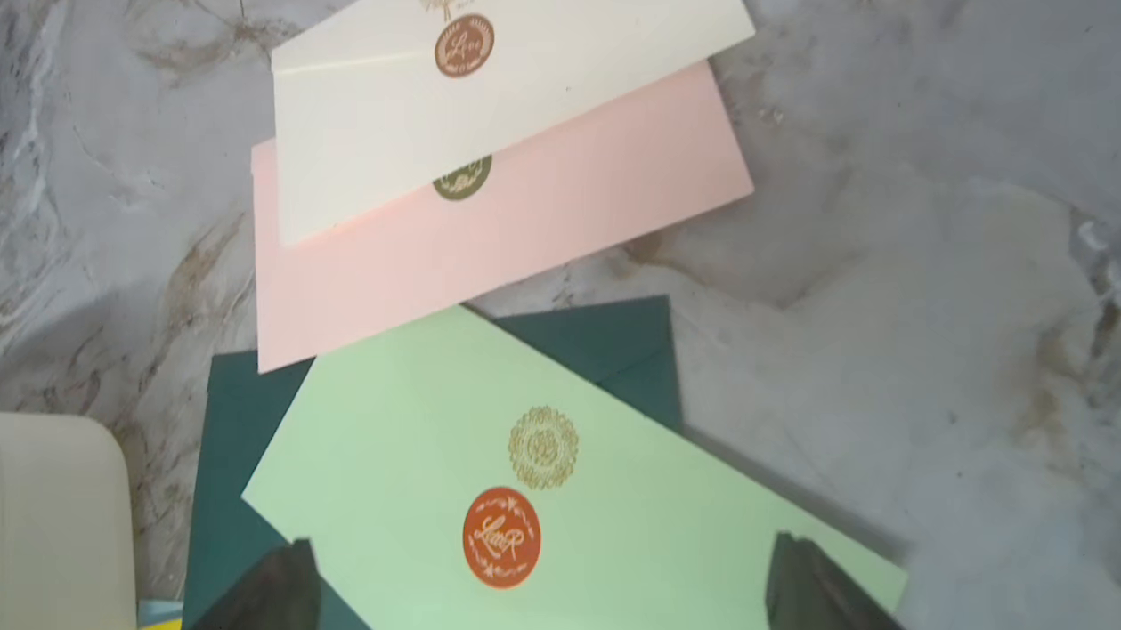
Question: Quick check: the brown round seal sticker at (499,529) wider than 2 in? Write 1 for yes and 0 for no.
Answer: 0

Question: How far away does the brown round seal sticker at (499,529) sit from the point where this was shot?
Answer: Roughly 21.7 cm

